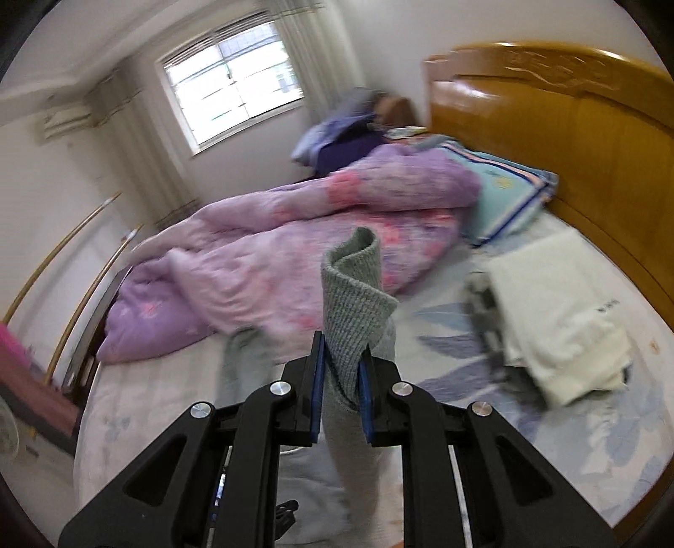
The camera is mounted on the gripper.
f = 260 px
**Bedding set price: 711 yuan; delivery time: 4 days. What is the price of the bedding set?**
711 yuan

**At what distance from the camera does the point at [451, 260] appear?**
0.712 meters.

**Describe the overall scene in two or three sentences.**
A black two-fingered gripper is holding up a grey knitted garment over a bed in a bedroom. The bed has a wooden headboard, a rumpled purple and pink quilt, a pillow and some folded clothing on it. A window with curtains lets in daylight at the back of the room.

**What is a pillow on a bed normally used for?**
It is used to support a person's head while they sleep or rest.

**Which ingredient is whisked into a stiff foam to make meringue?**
Egg whites

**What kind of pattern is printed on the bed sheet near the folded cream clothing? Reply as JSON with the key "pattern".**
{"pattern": "leaves"}

